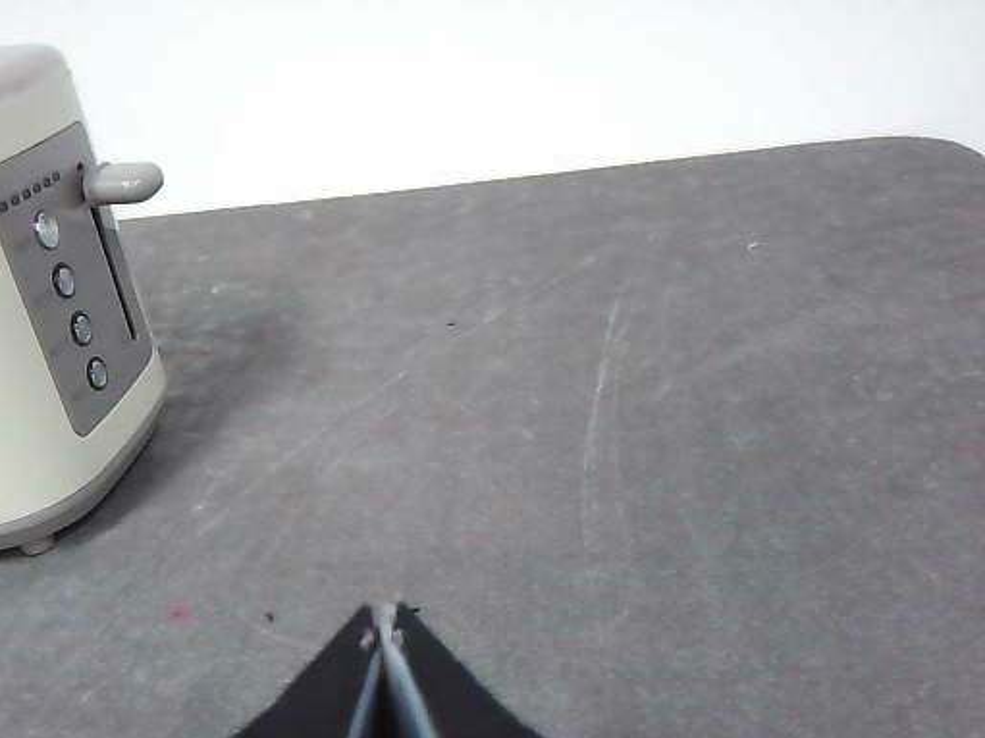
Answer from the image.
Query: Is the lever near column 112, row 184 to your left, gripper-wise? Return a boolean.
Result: true
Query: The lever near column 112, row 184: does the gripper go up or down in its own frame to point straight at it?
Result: up
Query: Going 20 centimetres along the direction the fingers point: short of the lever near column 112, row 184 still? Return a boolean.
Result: true
